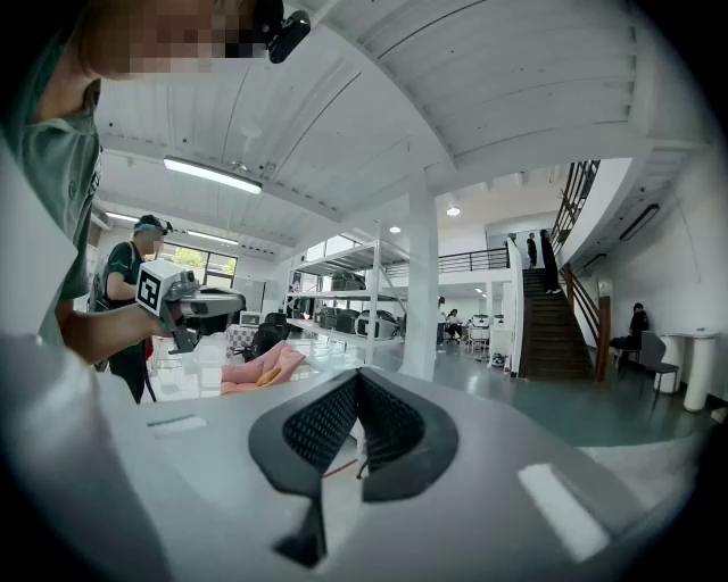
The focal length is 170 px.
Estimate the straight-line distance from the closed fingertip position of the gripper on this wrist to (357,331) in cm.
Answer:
157.8

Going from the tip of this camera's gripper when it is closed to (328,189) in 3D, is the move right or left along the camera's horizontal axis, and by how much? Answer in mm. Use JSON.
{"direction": "left", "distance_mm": 490}

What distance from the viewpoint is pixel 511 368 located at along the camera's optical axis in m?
2.27

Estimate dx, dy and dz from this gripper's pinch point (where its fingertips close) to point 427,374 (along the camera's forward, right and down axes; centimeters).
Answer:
(135.9, 60.5, 76.0)

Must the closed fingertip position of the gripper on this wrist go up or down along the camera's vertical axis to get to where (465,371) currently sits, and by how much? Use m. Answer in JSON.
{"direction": "down", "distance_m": 1.464}

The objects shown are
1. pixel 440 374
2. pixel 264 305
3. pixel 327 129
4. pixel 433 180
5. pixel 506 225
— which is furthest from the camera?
pixel 506 225

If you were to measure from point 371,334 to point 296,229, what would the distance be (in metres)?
3.21

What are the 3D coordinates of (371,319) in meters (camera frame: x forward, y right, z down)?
(1.343, 0.064, 0.253)

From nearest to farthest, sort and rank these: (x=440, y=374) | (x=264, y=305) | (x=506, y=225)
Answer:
1. (x=440, y=374)
2. (x=264, y=305)
3. (x=506, y=225)

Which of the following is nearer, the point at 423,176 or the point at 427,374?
the point at 427,374

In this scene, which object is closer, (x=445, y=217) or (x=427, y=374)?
(x=427, y=374)

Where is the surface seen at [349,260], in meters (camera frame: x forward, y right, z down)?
(2.039, -0.161, -0.324)

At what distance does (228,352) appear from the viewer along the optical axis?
7.207 feet

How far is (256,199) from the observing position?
2443 mm

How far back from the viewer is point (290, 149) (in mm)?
1499

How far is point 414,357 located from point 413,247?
1070 millimetres

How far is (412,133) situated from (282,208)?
2415mm

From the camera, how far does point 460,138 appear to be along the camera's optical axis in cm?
119.1

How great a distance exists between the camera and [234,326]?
236.5 cm

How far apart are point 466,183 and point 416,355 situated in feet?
5.98

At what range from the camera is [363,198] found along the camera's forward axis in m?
2.40

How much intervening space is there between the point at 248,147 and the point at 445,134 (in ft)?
6.72

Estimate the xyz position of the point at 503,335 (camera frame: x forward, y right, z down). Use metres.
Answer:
(2.696, 2.663, 0.914)

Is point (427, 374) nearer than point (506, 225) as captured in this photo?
Yes

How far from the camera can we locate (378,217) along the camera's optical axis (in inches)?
95.43

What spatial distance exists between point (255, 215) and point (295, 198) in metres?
1.32

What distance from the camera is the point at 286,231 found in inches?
145.48
